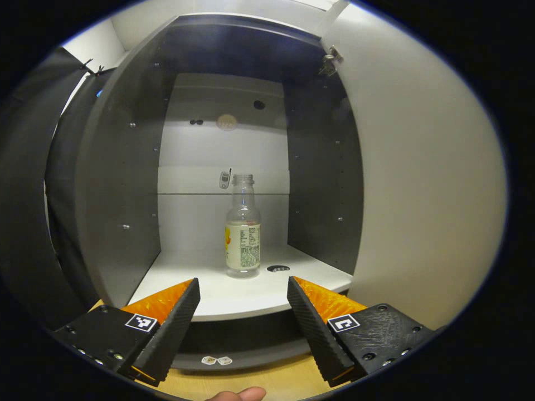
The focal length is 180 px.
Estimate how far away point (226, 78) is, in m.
0.41
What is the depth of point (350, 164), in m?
0.25
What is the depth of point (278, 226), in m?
0.48
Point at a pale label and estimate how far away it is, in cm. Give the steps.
Position in the image: (242, 234)
Endpoints: (225, 247), (259, 247)
Size in pixels = 259 - 225 = 34 px
Real size ~ 5.7 cm
Distance = focal length * real size / size in pixels = 180 * 5.7 / 34 = 30.2 cm
